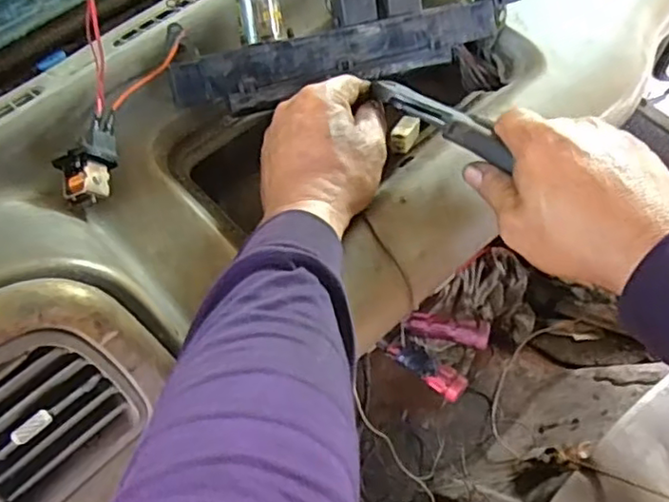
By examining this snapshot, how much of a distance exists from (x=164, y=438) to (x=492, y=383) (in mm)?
805

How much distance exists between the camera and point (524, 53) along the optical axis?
1.710ft

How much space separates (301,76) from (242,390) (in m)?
0.288

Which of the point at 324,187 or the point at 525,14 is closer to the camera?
the point at 324,187

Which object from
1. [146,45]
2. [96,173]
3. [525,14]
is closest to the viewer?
[96,173]

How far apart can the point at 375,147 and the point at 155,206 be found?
0.527 feet

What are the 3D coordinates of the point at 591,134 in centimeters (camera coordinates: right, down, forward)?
(14.5, -6.6, 36.9)

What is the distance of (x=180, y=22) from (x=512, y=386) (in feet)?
2.429

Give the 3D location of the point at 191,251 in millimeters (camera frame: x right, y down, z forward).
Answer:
(-98, 0, 419)

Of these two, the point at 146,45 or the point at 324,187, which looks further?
the point at 146,45

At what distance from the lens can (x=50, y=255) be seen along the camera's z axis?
0.326m

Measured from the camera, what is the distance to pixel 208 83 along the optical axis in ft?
1.487

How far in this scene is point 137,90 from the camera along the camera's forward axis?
452mm

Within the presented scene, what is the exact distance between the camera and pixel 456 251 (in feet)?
1.427

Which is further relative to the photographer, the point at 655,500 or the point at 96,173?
the point at 655,500

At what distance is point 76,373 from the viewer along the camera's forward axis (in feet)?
1.055

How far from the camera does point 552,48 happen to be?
51.8 centimetres

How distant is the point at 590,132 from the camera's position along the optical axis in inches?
14.56

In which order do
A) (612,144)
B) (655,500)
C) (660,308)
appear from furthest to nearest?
(655,500), (612,144), (660,308)

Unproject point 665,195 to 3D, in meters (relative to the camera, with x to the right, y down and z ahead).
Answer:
(0.172, -0.029, 0.344)

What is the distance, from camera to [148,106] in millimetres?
465

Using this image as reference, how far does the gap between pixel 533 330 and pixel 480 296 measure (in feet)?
0.320

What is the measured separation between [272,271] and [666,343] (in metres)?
0.194
